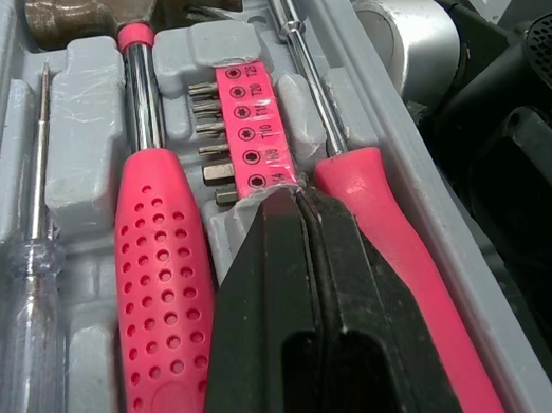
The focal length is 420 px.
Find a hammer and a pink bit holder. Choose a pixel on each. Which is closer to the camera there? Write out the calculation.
Hammer: pixel (122, 6), depth ~ 13.6 cm
Pink bit holder: pixel (251, 123), depth ~ 11.3 cm
Compare the depths: 11.3 < 13.6
Closer: pink bit holder
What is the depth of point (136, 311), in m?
0.087
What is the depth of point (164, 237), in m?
0.095
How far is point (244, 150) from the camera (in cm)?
10.9
